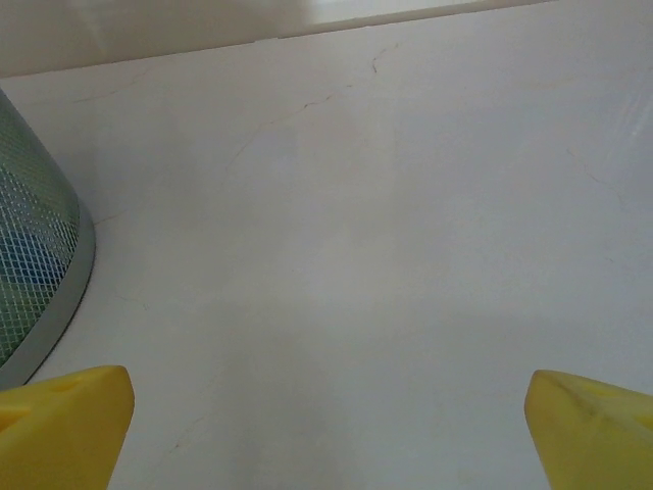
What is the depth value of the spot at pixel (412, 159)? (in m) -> 0.242 meters
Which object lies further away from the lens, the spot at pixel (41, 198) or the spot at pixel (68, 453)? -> the spot at pixel (41, 198)
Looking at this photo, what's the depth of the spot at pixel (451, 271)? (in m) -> 0.188 meters
